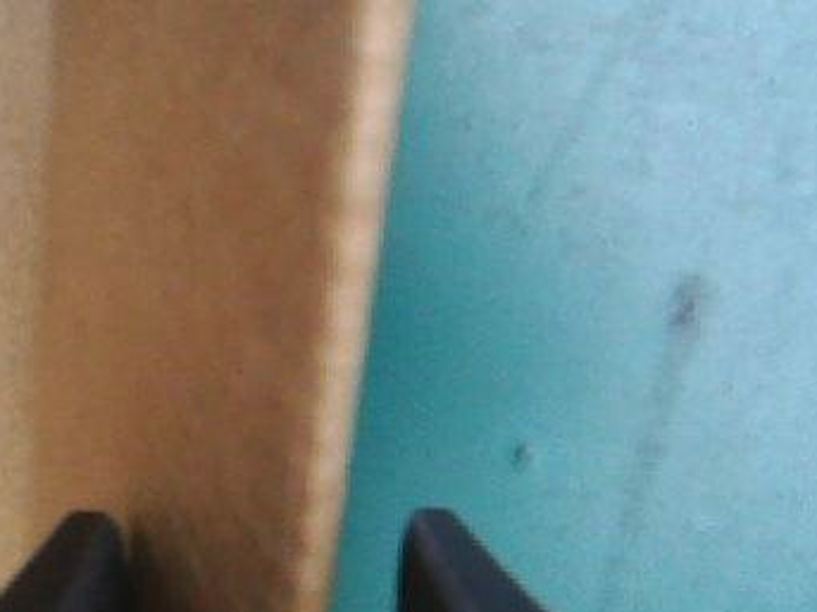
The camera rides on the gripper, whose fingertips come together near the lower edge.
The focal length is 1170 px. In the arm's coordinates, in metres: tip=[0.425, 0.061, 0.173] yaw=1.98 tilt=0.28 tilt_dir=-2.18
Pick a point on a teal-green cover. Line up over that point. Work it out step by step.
Teal-green cover: pixel (689, 332)
Spot straight below the gripper: (324, 398)
Gap right in the image ≈ 0.062 m
Gap up in the image ≈ 0.015 m
Image right, in the arm's axes = (cos(yaw), sin(yaw)) = (cos(1.98), sin(1.98)) = (-0.398, 0.917)
Image up, in the arm's axes = (-sin(yaw), cos(yaw)) = (-0.917, -0.398)
Move = gap right × image right + gap up × image up = 0.062 × (-0.398, 0.917) + 0.015 × (-0.917, -0.398) = (-0.038, 0.051) m
Goal = tip + move = (0.425, 0.061) + (-0.038, 0.051) = (0.387, 0.112) m
Length of the move = √((-0.038)² + 0.051²) = 0.064 m
Lined up before moving (within 0.02 m)? 0.064 ≥ 0.02, so no
